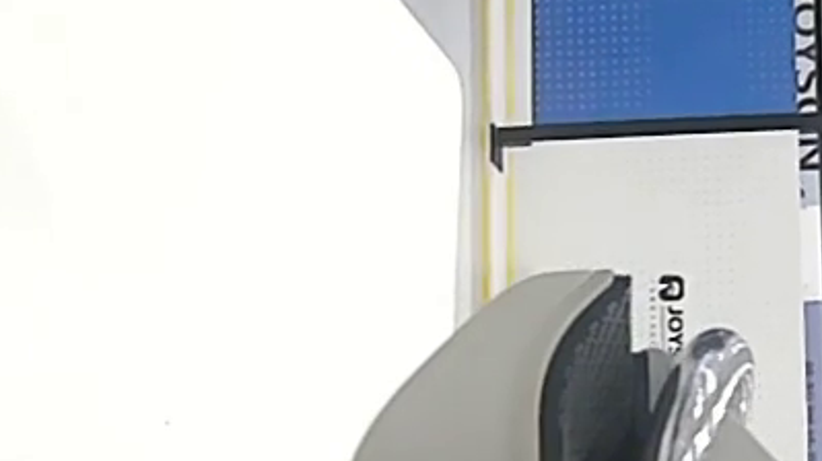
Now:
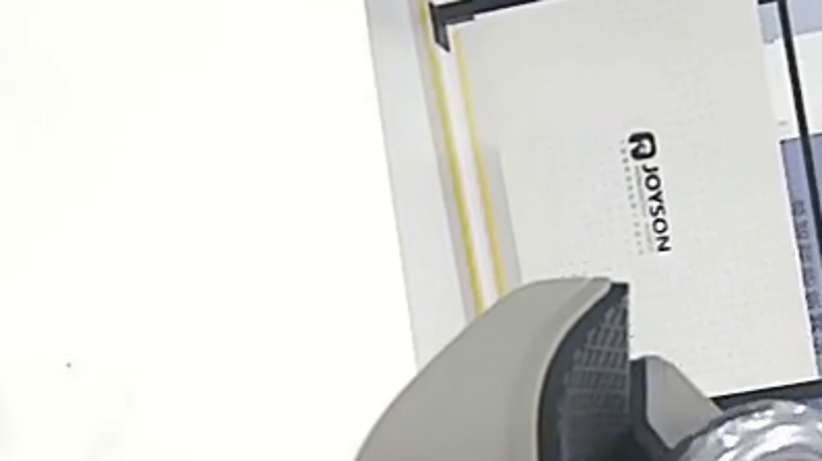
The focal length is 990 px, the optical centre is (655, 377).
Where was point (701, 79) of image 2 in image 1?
[735, 233]
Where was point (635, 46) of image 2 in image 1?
[678, 194]
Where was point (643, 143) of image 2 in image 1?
[672, 285]
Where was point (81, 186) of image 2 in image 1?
[204, 262]
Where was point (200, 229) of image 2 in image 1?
[291, 315]
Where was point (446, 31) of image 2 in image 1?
[502, 152]
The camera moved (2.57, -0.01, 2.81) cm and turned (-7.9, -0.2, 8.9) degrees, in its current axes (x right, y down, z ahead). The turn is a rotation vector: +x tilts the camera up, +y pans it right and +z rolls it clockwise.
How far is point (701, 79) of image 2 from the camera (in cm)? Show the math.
Same point in image 1: (735, 233)
Lens distortion: small
Corrected for the turn = (735, 233) rotated by (7.9, 0.2, -8.9) degrees = (706, 79)
Shift in x = 706 - 701 = 5 px, too small to triangulate
Estimated depth ≈ 328.7 cm
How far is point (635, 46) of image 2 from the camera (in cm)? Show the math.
Same point in image 1: (678, 194)
Lens distortion: small
Corrected for the turn = (678, 194) rotated by (7.9, 0.2, -8.9) degrees = (642, 47)
Shift in x = 642 - 635 = 7 px, too small to triangulate
Estimated depth ≈ 330.9 cm
